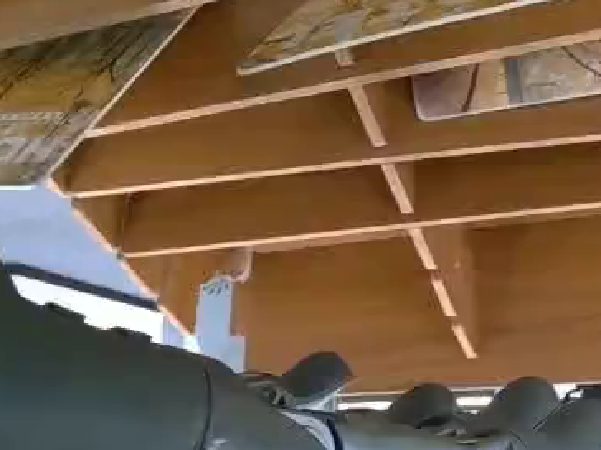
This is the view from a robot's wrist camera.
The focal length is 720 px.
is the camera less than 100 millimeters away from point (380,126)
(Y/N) N
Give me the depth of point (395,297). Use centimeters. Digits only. 28.0
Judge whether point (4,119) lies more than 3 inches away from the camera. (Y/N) Y
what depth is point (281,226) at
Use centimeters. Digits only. 22.5
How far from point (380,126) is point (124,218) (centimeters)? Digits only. 10.5
